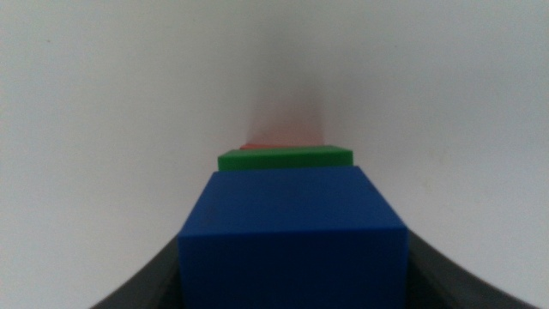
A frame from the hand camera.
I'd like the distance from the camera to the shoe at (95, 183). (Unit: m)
No shoe in view, so I can't say.
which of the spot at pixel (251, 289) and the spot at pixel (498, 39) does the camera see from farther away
The spot at pixel (498, 39).
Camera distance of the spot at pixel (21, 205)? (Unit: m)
Approximately 0.249 m.
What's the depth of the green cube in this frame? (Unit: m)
Approximately 0.184 m.
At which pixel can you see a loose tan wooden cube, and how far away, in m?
I can't tell, because I don't see any loose tan wooden cube.
